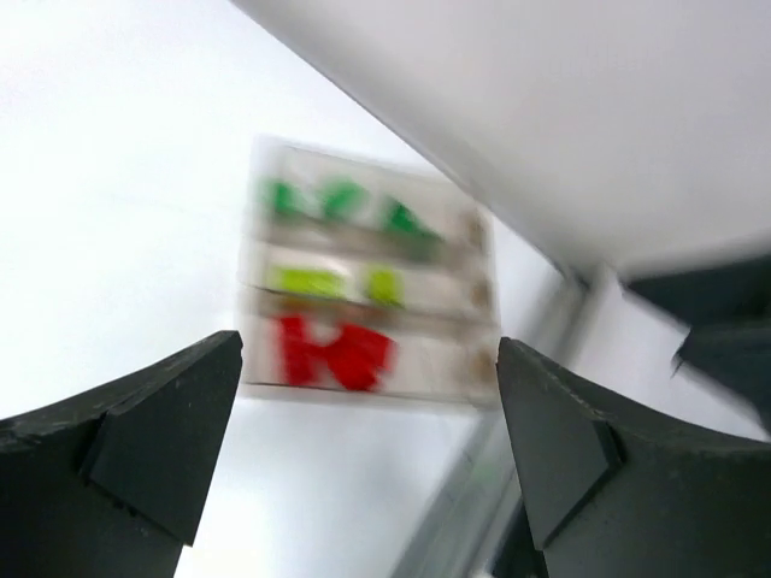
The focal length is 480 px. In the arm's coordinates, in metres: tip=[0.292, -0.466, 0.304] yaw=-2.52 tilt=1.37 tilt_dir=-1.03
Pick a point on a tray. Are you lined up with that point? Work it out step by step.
Tray: pixel (452, 376)
Where the gripper would land if lowered straight down: (259, 461)
Gap right in the picture ~ 0.182 m
Gap up in the picture ~ 0.091 m
Picture right, in the arm's axes = (cos(yaw), sin(yaw)) = (cos(-2.52), sin(-2.52)) = (-0.813, -0.582)
Picture up, in the arm's axes = (-sin(yaw), cos(yaw)) = (0.582, -0.813)
Move = gap right * picture right + gap up * picture up = 0.182 * (-0.813, -0.582) + 0.091 * (0.582, -0.813) = (-0.095, -0.180) m
Goal = tip + move = (0.292, -0.466) + (-0.095, -0.180) = (0.197, -0.646) m
Distance to move = sqrt((-0.095)**2 + (-0.180)**2) = 0.204 m
Lined up (within 0.02 m)? 0.204 >= 0.02, so no
